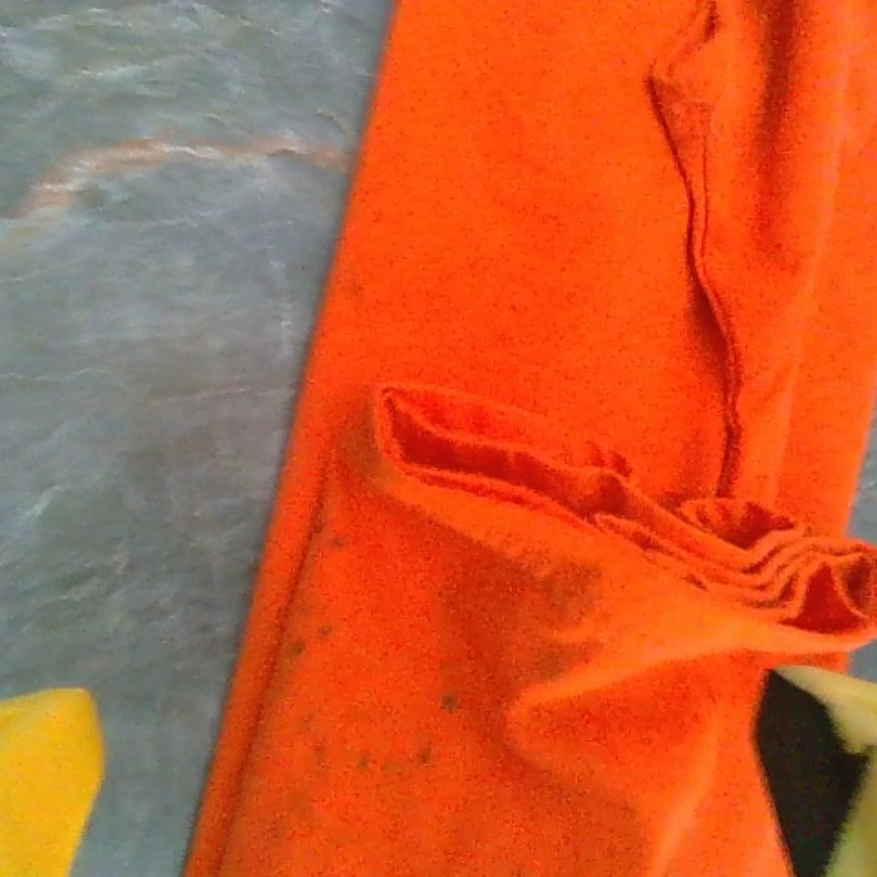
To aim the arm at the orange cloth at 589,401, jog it 0.040 m to the right and 0.005 m up.
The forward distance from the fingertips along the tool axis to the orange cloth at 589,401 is 0.092 m.
